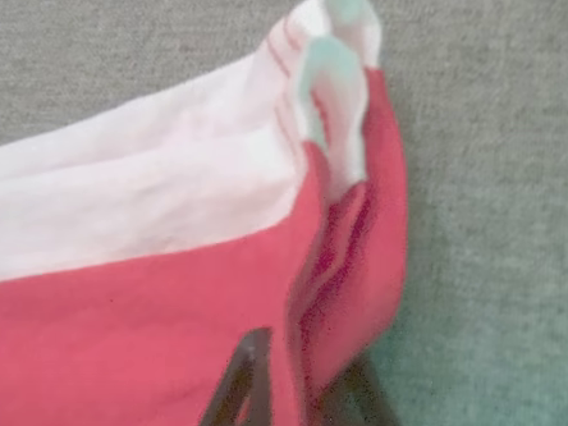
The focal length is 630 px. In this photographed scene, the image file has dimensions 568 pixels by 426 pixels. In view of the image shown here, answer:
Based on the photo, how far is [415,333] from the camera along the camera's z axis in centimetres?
9.6

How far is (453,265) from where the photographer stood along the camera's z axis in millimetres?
100

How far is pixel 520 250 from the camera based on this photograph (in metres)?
0.098

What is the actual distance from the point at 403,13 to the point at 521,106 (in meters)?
0.032

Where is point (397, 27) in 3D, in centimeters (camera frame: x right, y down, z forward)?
(2.2, -3.5, 12.7)

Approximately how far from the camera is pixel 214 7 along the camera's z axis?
0.146 meters

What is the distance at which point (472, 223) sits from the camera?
0.103 meters

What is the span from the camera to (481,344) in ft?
0.306

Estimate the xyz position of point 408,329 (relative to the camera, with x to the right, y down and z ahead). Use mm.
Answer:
(20, 18, 97)

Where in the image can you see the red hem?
(353, 232)

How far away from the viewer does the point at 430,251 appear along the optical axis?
0.103 meters

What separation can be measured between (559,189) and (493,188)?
1.0 centimetres

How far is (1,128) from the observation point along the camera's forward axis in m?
0.146
